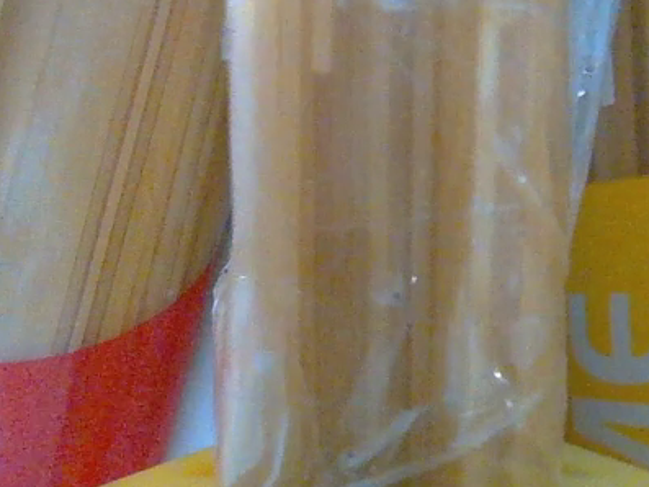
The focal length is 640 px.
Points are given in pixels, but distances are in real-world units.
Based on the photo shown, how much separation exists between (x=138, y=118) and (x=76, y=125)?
0.035ft

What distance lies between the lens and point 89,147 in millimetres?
116

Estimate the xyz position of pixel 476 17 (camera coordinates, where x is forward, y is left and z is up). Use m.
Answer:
(0.059, -0.014, 0.021)

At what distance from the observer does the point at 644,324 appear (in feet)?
0.274

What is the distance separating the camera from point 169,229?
0.390 feet

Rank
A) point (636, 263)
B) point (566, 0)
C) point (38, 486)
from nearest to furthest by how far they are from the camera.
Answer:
point (566, 0)
point (636, 263)
point (38, 486)

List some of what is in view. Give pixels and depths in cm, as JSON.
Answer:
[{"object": "spaghetti pack", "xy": [398, 237], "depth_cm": 6.2}]

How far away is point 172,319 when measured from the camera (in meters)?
0.120

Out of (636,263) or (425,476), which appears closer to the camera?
(425,476)

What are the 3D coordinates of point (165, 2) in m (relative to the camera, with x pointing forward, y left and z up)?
(0.115, 0.028, 0.043)

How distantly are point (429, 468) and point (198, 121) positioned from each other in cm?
7.9

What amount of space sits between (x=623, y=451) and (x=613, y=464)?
0.037ft

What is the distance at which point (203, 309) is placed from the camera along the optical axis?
12.4 cm

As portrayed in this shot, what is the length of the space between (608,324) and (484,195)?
4.0 centimetres

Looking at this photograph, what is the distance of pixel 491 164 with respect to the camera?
5.9cm

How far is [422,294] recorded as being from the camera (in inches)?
2.46

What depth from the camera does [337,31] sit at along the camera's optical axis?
0.060 meters

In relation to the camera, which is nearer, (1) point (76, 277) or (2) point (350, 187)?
(2) point (350, 187)
